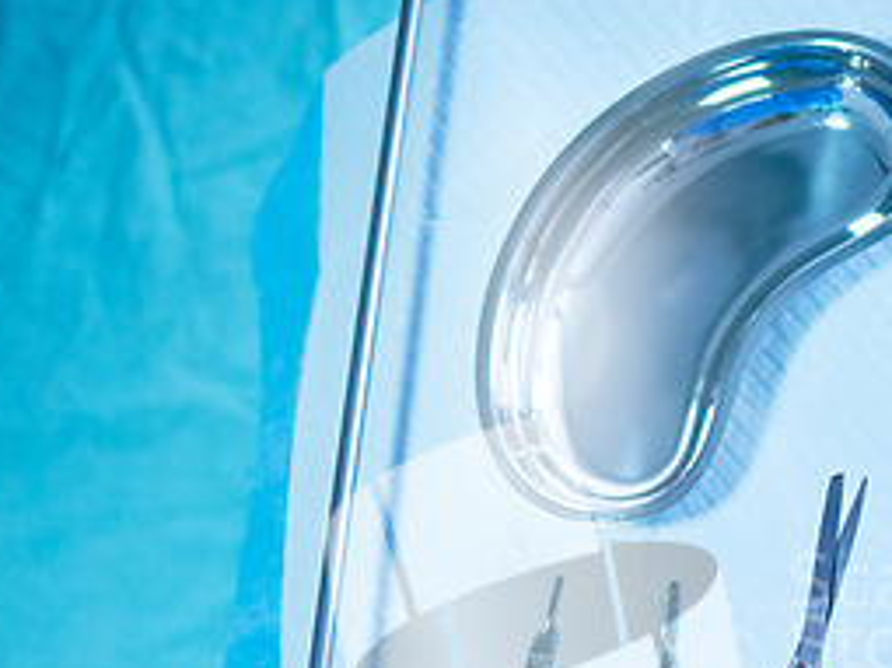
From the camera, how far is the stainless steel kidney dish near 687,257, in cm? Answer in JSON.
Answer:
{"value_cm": 91.5}
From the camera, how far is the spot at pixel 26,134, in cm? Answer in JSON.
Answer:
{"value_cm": 113.3}
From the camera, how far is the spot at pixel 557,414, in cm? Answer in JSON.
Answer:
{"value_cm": 88.6}
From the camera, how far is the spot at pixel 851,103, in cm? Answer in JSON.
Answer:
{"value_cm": 90.9}
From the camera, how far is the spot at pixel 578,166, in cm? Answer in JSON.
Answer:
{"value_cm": 89.9}
